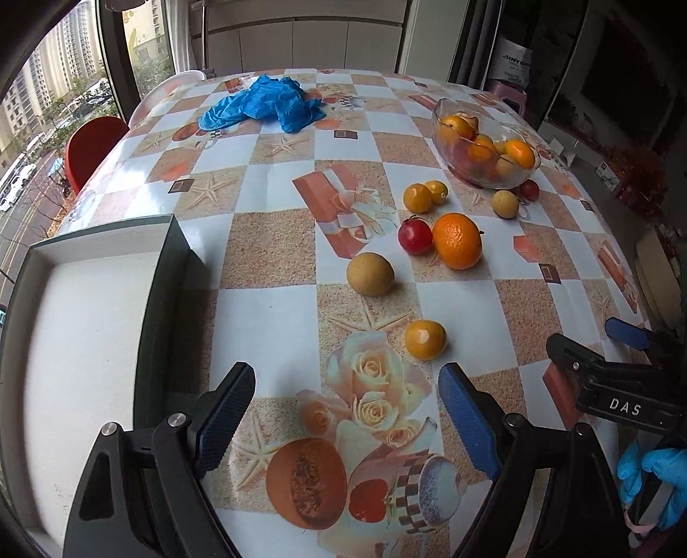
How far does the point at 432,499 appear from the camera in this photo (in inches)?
4.12

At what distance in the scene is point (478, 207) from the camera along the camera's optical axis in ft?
0.690

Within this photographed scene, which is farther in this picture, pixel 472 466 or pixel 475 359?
pixel 475 359

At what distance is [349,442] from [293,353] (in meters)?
0.056

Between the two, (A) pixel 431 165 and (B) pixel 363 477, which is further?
(A) pixel 431 165

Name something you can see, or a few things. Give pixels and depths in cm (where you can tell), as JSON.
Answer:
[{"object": "red chair", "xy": [92, 148]}, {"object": "small yellow-orange fruit", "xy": [425, 339], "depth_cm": 12.9}, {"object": "red fruit", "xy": [414, 235], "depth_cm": 16.3}, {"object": "glass bowl", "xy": [447, 107]}, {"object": "tan round fruit", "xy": [370, 274], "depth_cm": 14.2}]

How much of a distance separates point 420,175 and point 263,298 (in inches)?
6.99

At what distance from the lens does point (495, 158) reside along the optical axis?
18.3 centimetres

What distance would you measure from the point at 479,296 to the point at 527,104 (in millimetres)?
1817

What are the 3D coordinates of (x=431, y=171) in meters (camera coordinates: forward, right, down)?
(0.228, 0.082, -0.119)

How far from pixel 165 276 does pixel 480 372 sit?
197 millimetres

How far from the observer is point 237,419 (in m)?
0.089

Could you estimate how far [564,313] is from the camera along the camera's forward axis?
6.53 inches

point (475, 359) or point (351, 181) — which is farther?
point (351, 181)

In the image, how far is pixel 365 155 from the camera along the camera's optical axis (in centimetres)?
23.0

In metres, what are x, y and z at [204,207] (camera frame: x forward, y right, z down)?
(0.185, -0.115, -0.070)

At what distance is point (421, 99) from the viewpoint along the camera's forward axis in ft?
1.106

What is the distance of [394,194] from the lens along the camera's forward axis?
0.205m
